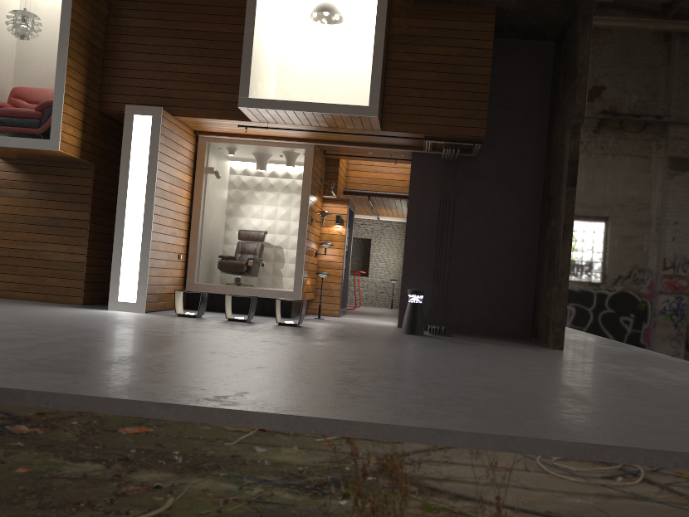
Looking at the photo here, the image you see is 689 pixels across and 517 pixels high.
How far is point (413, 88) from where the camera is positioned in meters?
11.3

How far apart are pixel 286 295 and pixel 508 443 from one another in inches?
352

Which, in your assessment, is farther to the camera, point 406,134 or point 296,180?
point 296,180

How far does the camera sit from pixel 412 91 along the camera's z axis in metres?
11.3

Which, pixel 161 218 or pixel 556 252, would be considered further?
pixel 161 218

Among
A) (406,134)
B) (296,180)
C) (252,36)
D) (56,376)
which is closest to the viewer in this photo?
(56,376)

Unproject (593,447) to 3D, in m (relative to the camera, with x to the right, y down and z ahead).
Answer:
(1.32, 1.00, 3.83)

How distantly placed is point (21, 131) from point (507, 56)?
7804 millimetres

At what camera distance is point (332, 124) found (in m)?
11.1

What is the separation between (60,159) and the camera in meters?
11.5

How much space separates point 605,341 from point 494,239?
10.2ft

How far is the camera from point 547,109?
12.4 metres

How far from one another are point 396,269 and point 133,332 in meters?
14.6

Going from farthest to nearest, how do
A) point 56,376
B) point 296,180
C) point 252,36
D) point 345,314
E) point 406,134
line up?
point 345,314, point 296,180, point 406,134, point 252,36, point 56,376

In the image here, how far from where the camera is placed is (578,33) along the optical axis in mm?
10480

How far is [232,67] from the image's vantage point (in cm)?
1157

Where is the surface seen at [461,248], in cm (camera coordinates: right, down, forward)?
(201, -17, 1249)

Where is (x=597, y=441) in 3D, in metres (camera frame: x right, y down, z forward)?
(1.36, 0.99, 3.90)

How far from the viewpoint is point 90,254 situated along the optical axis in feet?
38.6

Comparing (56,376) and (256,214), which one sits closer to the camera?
(56,376)

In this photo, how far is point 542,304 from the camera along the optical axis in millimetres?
11475

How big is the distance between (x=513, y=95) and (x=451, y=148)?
1961 millimetres

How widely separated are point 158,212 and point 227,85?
2.24m
